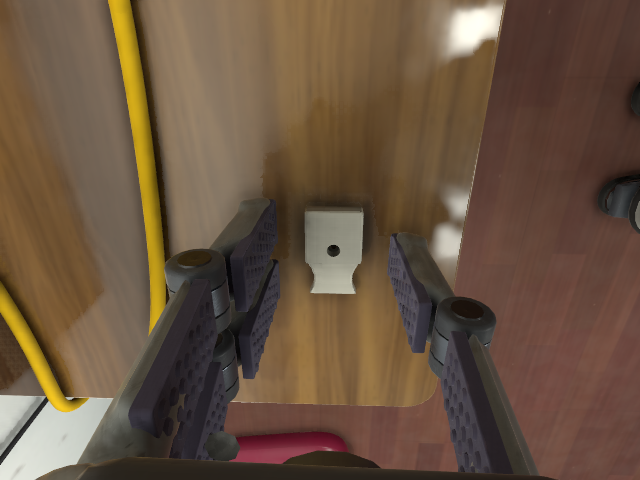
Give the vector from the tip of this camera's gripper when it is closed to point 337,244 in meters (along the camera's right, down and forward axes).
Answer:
(0.003, -0.010, 0.026)

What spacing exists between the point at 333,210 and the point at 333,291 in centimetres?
4.0

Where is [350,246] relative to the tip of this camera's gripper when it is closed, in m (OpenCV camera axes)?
(0.009, -0.010, 0.026)

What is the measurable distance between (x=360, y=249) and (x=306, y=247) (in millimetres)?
23

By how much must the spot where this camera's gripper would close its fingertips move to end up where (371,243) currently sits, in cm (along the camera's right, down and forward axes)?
(1.9, -1.1, 3.3)

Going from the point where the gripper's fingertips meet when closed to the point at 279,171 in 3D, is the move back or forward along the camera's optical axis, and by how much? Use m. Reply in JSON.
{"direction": "forward", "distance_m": 0.020}

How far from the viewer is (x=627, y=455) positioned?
0.95 metres

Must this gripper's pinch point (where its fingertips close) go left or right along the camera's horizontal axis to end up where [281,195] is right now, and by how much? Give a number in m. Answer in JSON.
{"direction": "left", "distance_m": 0.021}

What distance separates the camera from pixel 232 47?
5.24 inches

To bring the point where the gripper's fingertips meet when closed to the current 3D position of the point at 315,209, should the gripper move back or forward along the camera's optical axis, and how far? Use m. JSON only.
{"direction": "forward", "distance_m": 0.022}

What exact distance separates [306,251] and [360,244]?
0.078 ft

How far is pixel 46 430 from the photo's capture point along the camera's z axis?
21.12 inches

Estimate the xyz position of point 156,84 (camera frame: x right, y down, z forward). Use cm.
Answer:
(-6.2, -5.9, 13.9)

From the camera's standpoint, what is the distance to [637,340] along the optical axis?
794mm

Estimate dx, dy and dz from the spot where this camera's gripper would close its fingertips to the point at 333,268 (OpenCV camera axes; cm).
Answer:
(0.1, 0.1, 3.4)

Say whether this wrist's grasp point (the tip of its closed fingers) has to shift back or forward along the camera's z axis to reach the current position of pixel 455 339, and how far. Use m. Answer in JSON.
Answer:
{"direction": "back", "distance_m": 0.045}

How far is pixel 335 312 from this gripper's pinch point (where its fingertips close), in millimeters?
55

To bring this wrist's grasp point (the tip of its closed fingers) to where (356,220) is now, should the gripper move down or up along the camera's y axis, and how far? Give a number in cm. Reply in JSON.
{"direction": "up", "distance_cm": 2.1}

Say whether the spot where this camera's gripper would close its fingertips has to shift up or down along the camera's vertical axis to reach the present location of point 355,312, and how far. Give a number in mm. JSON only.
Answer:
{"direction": "down", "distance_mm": 24}

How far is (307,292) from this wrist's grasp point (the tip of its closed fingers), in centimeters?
4.8
